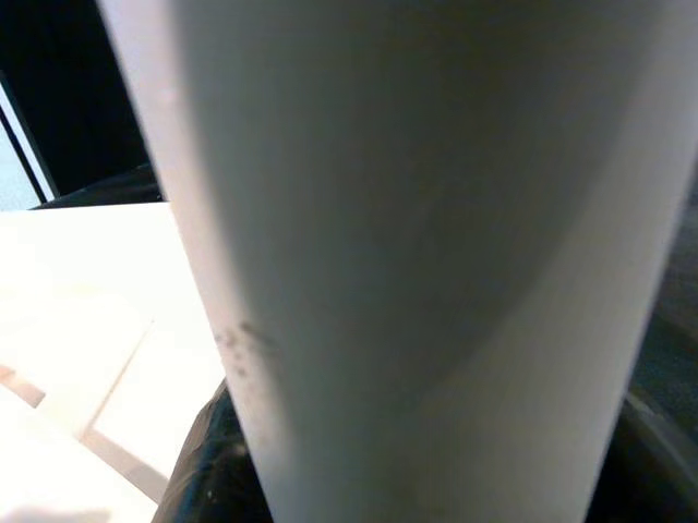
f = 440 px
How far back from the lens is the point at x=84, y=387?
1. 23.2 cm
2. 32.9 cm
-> 1
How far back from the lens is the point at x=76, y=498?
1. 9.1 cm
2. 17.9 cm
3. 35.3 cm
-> 2
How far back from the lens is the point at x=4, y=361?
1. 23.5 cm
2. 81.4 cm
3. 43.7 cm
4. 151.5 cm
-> 1
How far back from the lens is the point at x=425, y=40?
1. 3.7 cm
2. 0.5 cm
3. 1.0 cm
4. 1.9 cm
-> 1
